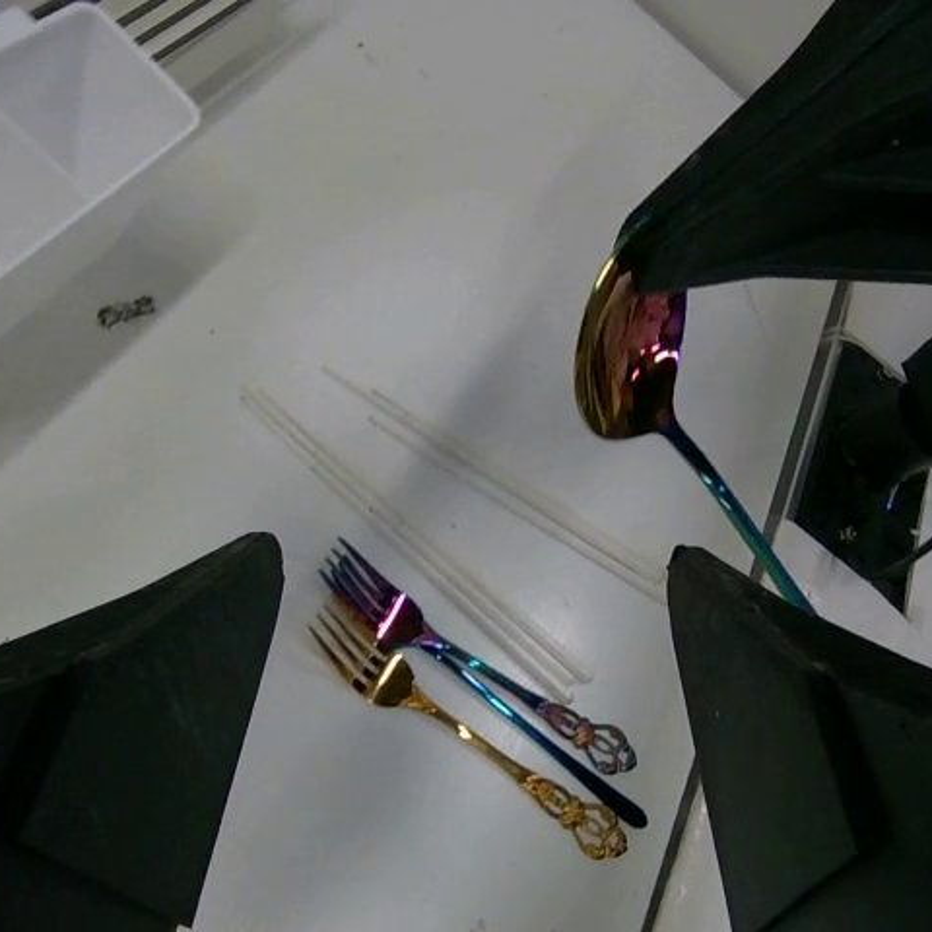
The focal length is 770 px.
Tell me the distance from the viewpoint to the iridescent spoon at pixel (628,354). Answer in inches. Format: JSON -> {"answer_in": 6.0}
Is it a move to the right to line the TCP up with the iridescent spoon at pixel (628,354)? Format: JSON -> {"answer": true}
